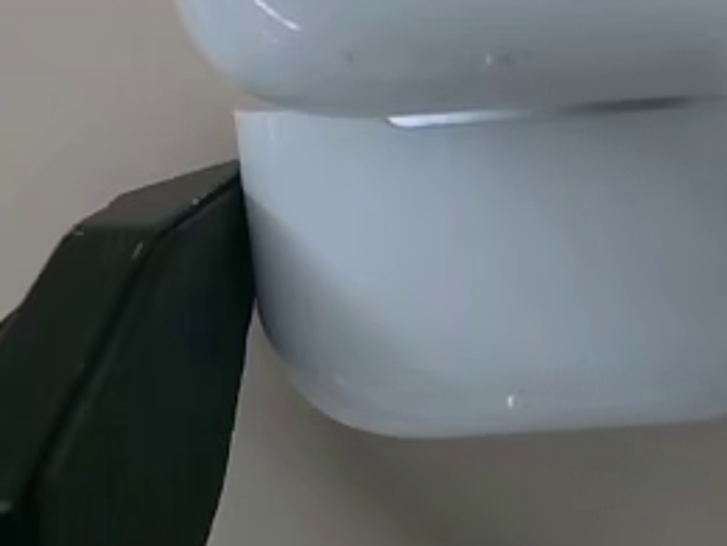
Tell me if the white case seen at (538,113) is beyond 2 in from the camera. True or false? True.
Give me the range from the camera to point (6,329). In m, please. 0.073 m.
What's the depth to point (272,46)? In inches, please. 2.8 in.
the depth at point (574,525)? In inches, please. 3.9 in.
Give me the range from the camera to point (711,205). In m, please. 0.081 m.
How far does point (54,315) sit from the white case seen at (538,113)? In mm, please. 36 mm.
